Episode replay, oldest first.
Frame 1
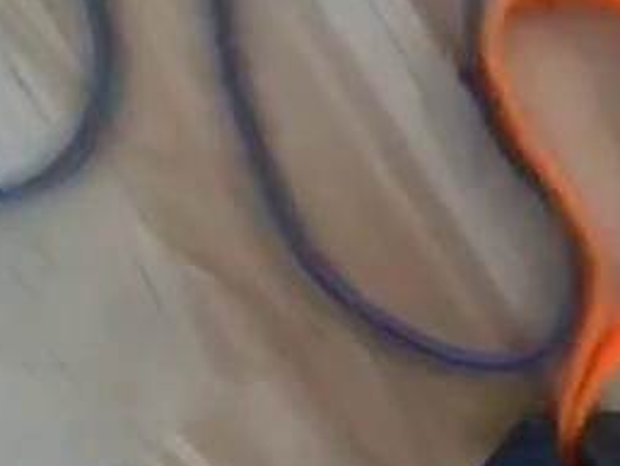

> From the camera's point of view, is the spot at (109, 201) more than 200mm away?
no
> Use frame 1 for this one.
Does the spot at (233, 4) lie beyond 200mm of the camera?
no
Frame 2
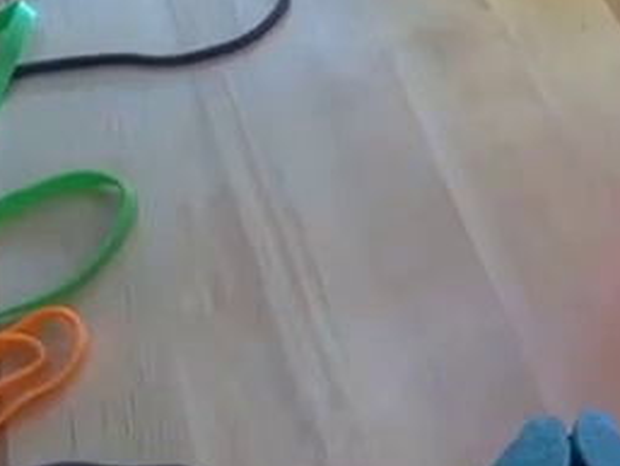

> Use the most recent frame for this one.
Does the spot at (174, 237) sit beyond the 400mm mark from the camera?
no
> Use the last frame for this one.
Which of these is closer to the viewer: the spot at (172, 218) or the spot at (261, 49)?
the spot at (172, 218)
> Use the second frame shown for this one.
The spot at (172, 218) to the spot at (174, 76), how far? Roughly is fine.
62mm
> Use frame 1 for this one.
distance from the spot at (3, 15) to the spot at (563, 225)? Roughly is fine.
72mm
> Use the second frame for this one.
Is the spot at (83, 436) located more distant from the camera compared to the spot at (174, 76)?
no
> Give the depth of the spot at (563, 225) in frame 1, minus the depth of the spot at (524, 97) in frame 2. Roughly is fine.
-171mm
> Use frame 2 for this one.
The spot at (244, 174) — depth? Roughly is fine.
262mm
